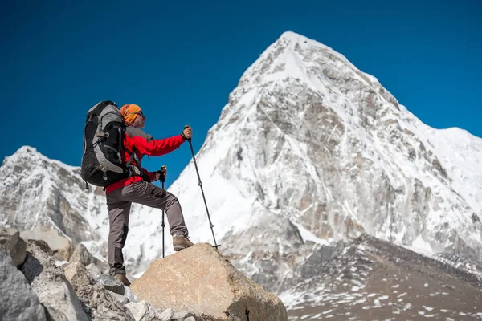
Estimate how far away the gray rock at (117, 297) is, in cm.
566.2
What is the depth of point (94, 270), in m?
6.023
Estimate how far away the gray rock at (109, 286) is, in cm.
581.2
